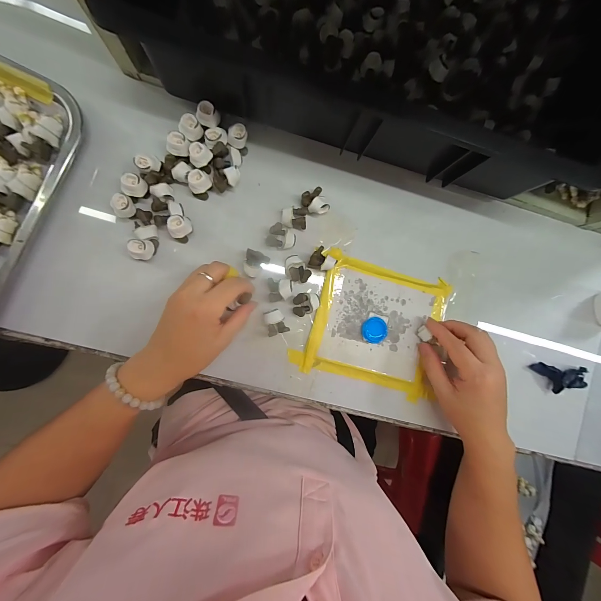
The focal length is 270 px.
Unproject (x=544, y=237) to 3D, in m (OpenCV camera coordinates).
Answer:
(0.305, -0.079, 0.342)

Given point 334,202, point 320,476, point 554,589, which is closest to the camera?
point 320,476

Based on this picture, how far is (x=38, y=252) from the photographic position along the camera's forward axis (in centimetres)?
27.2

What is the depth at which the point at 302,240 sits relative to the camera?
31.1 cm

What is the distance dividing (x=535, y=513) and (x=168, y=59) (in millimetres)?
1019

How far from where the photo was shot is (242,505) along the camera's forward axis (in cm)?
20.1

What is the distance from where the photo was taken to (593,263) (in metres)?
0.359

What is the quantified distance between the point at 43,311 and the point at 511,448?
506 millimetres

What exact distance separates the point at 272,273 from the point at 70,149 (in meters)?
0.226

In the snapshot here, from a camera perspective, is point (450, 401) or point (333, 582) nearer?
point (333, 582)

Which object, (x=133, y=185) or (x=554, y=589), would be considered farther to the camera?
(x=554, y=589)

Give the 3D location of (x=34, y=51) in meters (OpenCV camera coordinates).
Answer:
(-0.270, -0.254, 0.278)

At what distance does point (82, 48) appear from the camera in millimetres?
281

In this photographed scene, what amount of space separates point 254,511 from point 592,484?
2.468ft

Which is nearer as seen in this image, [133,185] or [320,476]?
[320,476]

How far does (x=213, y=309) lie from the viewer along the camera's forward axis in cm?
23.4

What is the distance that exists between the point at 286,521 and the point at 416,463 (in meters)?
0.556

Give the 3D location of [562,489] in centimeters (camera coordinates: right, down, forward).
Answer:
(56.1, 40.5, 58.5)

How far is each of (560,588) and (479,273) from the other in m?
0.743

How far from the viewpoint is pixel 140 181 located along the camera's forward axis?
26.8 centimetres

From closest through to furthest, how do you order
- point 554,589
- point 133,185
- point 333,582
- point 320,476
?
1. point 333,582
2. point 320,476
3. point 133,185
4. point 554,589

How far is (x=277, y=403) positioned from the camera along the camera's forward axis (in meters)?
0.376

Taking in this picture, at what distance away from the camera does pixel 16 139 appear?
252 millimetres
